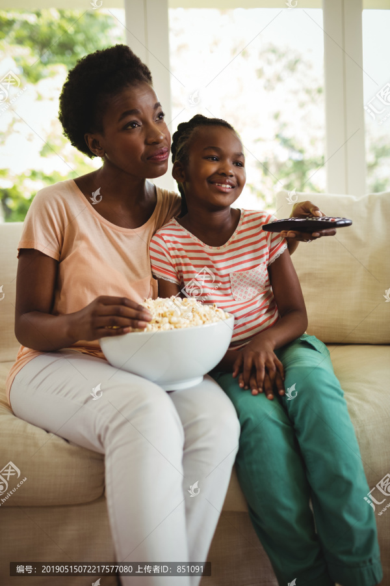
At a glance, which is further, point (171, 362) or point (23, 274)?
point (23, 274)

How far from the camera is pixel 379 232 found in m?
1.55

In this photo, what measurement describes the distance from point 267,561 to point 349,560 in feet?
0.82

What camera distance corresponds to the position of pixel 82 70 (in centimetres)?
124

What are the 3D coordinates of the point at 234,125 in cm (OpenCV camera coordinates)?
(19, -80, 223)

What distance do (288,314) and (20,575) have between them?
85 centimetres

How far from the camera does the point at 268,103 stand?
2217 millimetres

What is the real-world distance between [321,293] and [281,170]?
1.02 metres

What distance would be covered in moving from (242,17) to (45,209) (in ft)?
5.25

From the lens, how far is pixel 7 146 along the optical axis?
2170 mm

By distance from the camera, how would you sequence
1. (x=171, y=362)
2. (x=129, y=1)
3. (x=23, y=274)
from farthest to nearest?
(x=129, y=1) > (x=23, y=274) > (x=171, y=362)

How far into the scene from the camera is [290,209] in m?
1.62

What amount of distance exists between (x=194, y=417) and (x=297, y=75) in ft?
6.15

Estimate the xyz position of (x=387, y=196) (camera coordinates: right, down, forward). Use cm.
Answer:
(67, -33, 161)

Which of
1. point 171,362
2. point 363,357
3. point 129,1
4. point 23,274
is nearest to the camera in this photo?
point 171,362

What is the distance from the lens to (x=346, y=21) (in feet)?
7.13

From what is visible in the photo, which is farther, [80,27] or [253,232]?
[80,27]

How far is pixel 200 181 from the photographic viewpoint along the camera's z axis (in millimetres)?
1255

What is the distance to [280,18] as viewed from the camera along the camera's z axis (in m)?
2.15

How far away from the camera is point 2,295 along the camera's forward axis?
1.57 meters

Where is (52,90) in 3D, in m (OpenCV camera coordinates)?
(-0.67, -0.95, 2.17)

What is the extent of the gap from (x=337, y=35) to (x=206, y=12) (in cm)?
62
